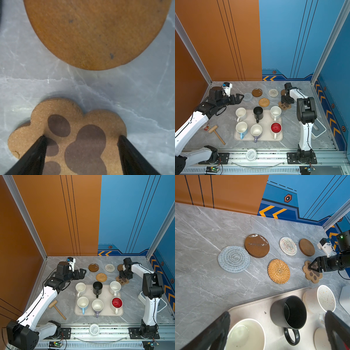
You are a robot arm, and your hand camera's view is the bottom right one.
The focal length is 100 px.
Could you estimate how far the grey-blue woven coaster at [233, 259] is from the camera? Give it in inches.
Roughly 15.0 inches
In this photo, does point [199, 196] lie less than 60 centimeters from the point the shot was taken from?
Yes
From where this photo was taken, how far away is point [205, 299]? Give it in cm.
Roughly 31.3 centimeters
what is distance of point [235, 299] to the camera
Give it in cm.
Roughly 33.3 centimeters
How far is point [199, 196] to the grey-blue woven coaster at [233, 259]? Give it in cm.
Roughly 28.0 centimeters
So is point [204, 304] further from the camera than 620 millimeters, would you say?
No
